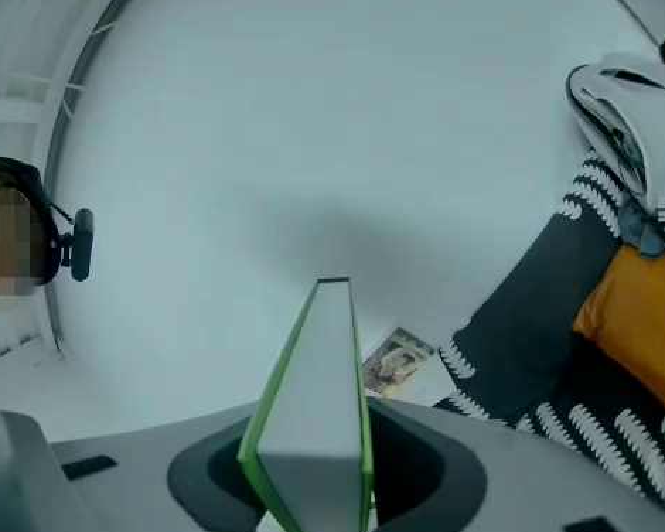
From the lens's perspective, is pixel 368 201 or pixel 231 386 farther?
pixel 231 386

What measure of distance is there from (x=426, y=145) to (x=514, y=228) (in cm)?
28.2

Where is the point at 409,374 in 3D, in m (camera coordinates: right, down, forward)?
(0.220, 0.298, 0.531)

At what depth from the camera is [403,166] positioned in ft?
1.473

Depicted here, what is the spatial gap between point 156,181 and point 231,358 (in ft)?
2.103

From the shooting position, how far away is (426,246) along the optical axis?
0.475 meters

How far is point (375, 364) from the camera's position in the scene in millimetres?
521

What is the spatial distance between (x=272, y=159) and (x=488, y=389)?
781mm

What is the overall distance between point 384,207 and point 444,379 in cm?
43.0

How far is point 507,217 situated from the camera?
427mm

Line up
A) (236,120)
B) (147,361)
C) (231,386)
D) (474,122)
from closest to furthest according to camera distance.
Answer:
(474,122), (236,120), (231,386), (147,361)

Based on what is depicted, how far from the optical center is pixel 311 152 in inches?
18.69

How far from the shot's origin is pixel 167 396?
0.784 m

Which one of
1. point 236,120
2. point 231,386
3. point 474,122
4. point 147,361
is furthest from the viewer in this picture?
point 147,361

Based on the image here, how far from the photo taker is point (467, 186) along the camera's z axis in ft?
1.419

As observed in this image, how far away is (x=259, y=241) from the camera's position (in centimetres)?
53.9

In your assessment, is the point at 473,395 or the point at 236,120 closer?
the point at 473,395

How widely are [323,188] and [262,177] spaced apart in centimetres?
15.6

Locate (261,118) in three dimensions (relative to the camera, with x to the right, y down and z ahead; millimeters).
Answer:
(-172, -373, 474)

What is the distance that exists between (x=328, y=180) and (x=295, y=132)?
5.70 inches

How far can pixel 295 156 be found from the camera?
483 mm

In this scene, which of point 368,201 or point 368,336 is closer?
point 368,201

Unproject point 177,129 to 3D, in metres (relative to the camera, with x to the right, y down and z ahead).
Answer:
(-0.453, -0.427, 0.510)
